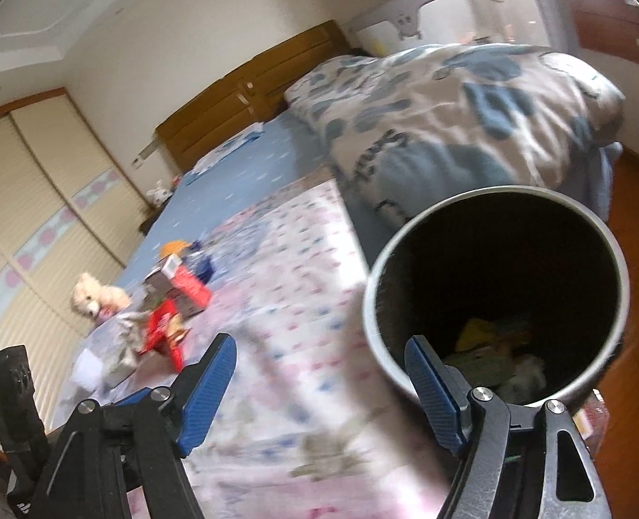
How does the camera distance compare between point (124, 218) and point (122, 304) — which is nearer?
point (122, 304)

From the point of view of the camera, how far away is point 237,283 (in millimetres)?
359

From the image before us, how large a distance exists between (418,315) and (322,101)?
1113 millimetres

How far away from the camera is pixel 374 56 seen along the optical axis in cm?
158.6

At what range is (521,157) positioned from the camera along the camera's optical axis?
269 mm

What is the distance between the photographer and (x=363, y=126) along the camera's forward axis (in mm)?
515

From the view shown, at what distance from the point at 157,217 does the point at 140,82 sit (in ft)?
4.169

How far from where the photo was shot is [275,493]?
13.9cm

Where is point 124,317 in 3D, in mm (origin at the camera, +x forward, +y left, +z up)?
(350, 301, -88)

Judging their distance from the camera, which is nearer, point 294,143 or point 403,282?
point 403,282

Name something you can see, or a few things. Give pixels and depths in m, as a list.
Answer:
- red bag [162,329]: 0.273 m
- teddy [94,297]: 0.595 m
- bin [376,316]: 0.202 m

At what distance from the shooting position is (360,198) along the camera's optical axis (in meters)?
0.477

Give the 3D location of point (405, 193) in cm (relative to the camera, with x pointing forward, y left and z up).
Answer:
(37.1, -11.9, 9.1)

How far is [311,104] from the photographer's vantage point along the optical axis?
3.787 ft

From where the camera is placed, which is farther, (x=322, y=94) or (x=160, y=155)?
(x=160, y=155)

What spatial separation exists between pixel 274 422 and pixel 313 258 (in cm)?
18.1

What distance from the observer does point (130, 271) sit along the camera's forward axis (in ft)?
3.514

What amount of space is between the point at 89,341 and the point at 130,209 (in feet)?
6.846
